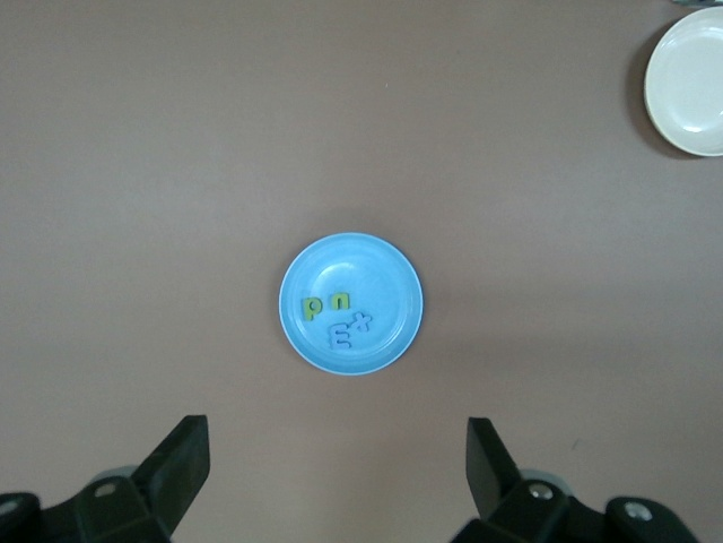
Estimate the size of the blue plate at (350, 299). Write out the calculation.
Real size: about 20.0 cm
Opposite edges: (350, 233), (350, 375)
Size in pixels = 375 - 233 = 142 px
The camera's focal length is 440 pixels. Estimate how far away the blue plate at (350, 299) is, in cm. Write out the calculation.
Depth = focal length * real size / size in pixels = 440 * 20.0 / 142 = 62.0 cm
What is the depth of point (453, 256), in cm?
63.6
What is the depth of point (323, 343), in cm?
63.3
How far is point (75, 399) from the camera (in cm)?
63.1
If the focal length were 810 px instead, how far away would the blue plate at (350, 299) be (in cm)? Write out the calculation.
Depth = focal length * real size / size in pixels = 810 * 20.0 / 142 = 114.1 cm
